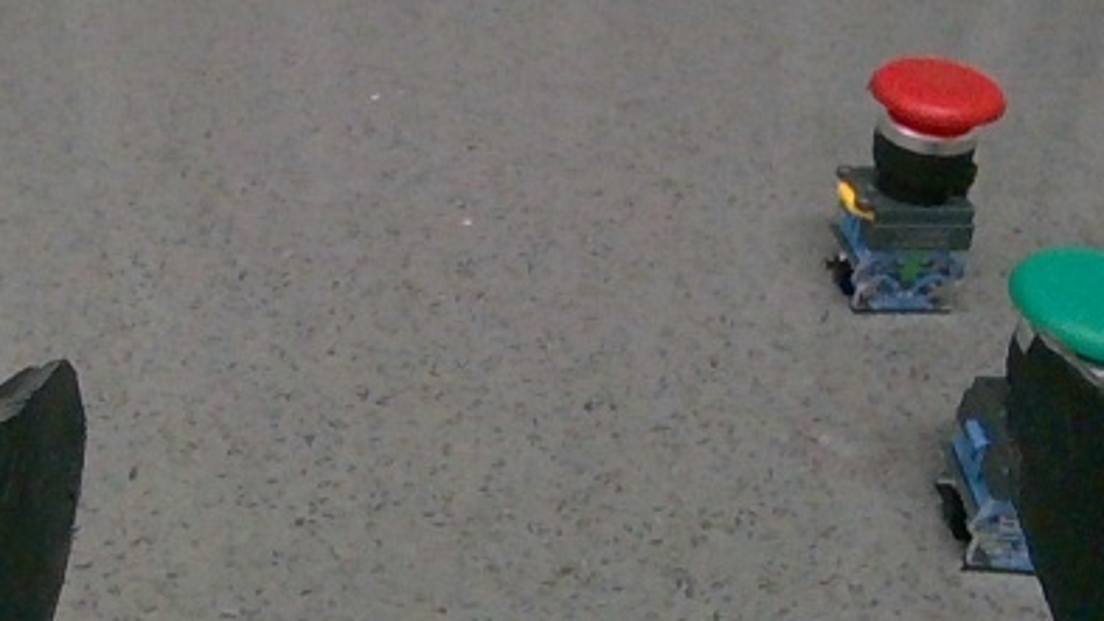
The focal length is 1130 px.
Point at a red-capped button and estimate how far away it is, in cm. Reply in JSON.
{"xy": [939, 99], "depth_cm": 32.9}
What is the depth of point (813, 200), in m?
0.422
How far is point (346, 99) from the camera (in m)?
0.491
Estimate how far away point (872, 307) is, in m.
0.363
